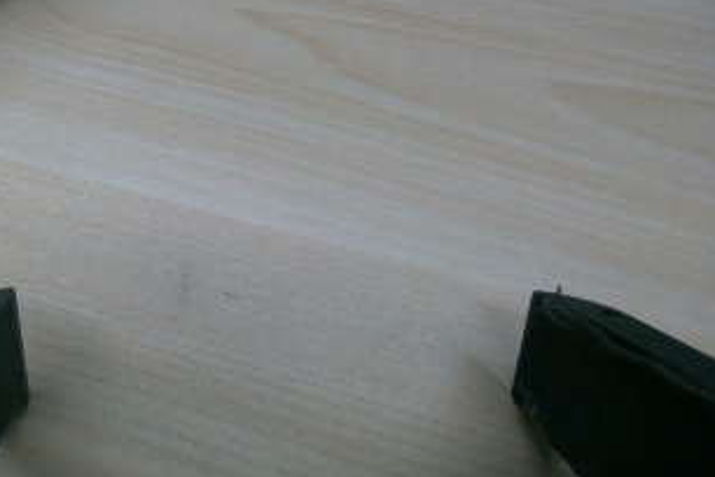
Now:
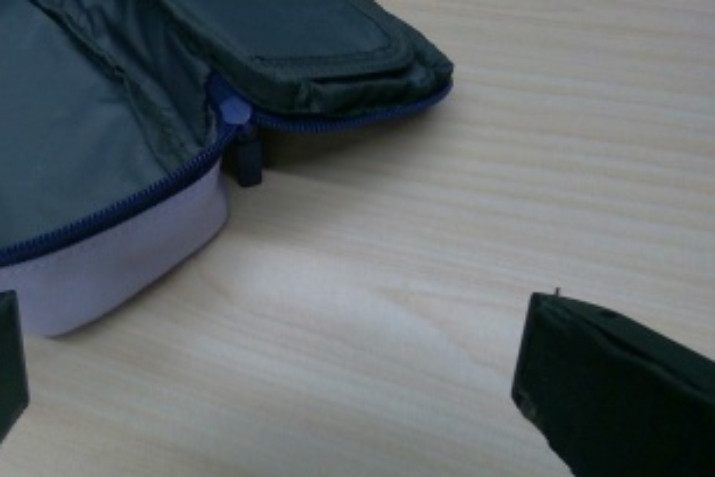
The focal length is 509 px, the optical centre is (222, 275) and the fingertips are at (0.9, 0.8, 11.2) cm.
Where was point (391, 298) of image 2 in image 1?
[253, 18]
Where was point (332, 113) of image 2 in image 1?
out of view
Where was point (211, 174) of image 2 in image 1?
out of view
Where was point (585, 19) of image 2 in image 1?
out of view
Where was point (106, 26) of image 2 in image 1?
out of view
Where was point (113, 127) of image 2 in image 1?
out of view
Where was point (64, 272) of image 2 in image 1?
out of view
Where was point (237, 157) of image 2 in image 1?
out of view
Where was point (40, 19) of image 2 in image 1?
out of view
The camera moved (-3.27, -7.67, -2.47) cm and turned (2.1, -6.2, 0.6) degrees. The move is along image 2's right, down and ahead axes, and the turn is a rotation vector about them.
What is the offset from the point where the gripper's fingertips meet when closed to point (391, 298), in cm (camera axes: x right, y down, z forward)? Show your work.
In image 1: (253, 18)
Lens distortion: small
Without the rotation = (253, 18) rotated by (-2.1, 6.2, -0.6) degrees = (305, 37)
Shift in y = 37 - 298 = -261 px
Pixels from centre = 37 - 275 = -238 px
Depth = (focal length · move down - pixels from centre · move ahead) / shift = (509 · (-7.67) - (-238) · (-2.47)) / (-261) = (-3904.03 - 587.86) / (-261) = -4491.89 / (-261) = 17.2 cm
Right of the camera = (x - centre x) · depth / focal length = (391 - 222) · 17.2 / 509 = 5.7 cm
Down from the camera = (y - centre y) · depth / focal length = (298 - 275) · 17.2 / 509 = 0.8 cm
Offset = (right, down, depth) - fingertips = (5.7, 0.8, 17.2) - (0.9, 0.8, 11.2) = (4.8, 0.0, 6.0) cm
Between the fingers? no
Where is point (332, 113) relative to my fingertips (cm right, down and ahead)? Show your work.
In image 1: out of view, so can't triangulate
Depth by eye ≈ 17.3 cm
Right of the camera = (x - centre x) · depth / focal length = (332 - 222) · 17.3 / 509 = 3.7 cm
Down from the camera = (y - centre y) · depth / focal length = (113 - 275) · 17.3 / 509 = -5.5 cm
Offset = (right, down, depth) - fingertips = (3.7, -5.5, 17.3) - (0.9, 0.8, 11.2) = (2.8, -6.3, 6.1) cm
Between the fingers? no
